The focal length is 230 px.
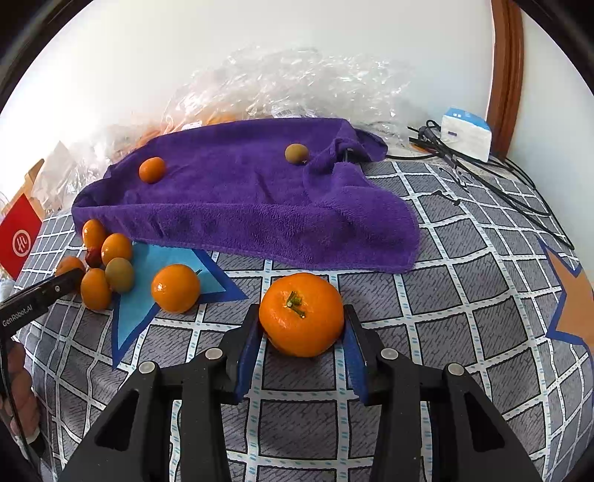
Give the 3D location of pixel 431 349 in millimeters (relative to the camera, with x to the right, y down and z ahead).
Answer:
(71, 53, 103)

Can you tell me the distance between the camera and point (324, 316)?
0.313 ft

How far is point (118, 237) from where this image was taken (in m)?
0.151

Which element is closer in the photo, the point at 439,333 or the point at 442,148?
the point at 439,333

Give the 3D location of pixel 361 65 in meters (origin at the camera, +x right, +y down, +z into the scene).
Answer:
(0.094, -0.292, 0.257)

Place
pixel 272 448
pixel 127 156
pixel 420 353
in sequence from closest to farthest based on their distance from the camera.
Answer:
pixel 272 448 < pixel 420 353 < pixel 127 156

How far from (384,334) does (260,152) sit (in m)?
0.250

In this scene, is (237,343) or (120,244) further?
(120,244)

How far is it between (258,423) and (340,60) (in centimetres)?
43.4

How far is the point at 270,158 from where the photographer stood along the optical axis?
0.252 metres

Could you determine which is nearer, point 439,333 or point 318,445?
point 318,445

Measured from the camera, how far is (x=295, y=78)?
1.000ft

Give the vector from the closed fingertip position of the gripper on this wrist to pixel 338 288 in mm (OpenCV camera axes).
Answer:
(22, -15, 8)

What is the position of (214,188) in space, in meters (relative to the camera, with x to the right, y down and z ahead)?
(-0.089, -0.066, 0.217)

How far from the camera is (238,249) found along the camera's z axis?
0.157 m

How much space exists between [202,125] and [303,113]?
169 millimetres

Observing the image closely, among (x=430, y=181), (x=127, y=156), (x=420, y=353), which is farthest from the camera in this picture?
(x=127, y=156)

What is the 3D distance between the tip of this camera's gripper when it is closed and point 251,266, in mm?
50

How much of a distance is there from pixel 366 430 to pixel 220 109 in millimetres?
466

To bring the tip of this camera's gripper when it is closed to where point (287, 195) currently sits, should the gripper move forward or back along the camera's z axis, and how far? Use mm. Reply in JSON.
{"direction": "forward", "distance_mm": 67}

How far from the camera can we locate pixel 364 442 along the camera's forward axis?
0.251ft

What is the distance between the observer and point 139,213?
15.5 cm

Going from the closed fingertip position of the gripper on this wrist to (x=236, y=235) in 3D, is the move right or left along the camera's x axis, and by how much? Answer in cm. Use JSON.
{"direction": "left", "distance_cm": 4.5}

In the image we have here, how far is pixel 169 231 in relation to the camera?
0.525 ft

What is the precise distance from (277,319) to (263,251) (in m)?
0.067

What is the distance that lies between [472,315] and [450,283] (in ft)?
0.090

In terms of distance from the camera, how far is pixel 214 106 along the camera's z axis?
33.7 cm
